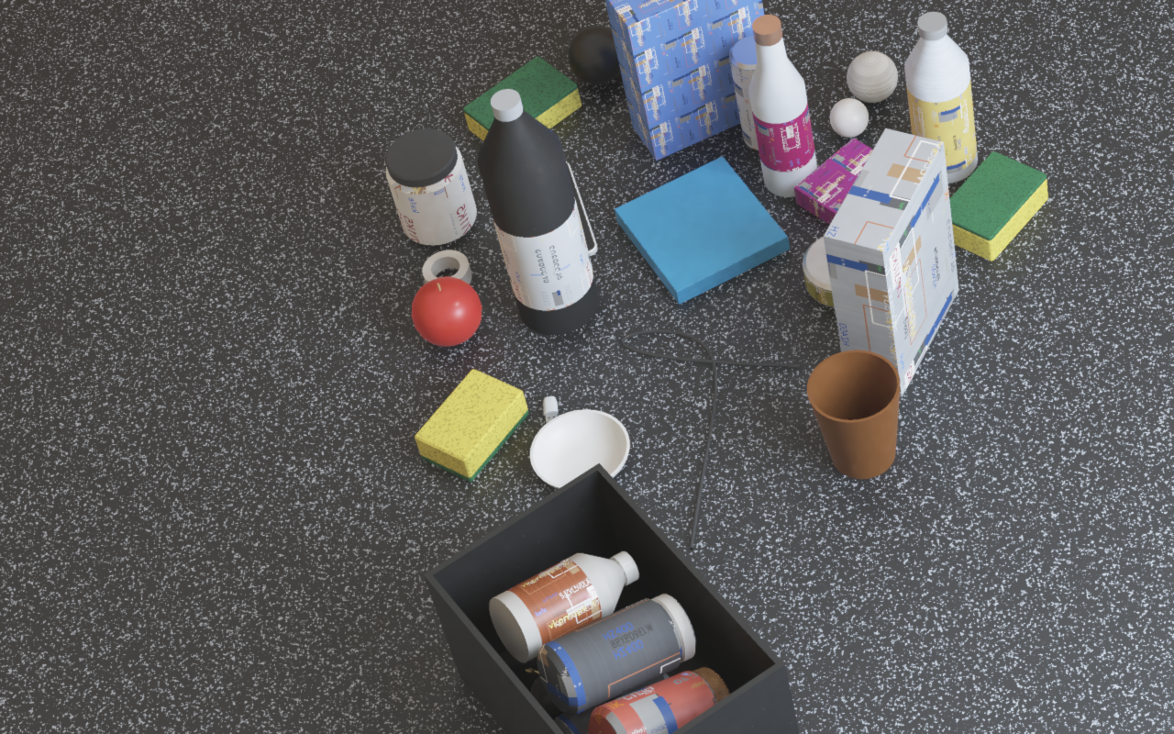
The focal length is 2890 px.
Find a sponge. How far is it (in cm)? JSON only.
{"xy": [995, 205], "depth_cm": 304.7}
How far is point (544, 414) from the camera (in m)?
3.01
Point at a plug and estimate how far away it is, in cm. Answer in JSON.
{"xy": [550, 408], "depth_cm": 300.6}
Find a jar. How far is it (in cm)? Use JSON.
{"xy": [615, 653], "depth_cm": 262.5}
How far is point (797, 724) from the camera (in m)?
2.63
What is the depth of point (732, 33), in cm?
314.0
